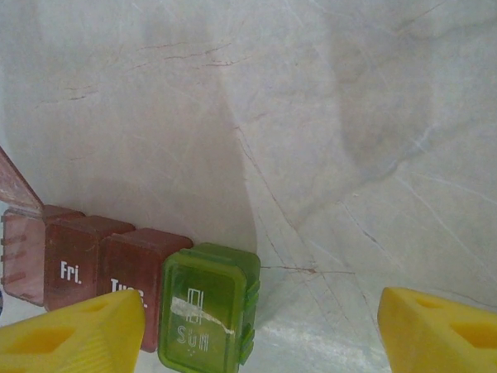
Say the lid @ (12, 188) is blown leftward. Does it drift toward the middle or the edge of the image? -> the edge
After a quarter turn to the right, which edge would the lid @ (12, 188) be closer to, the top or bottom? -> top
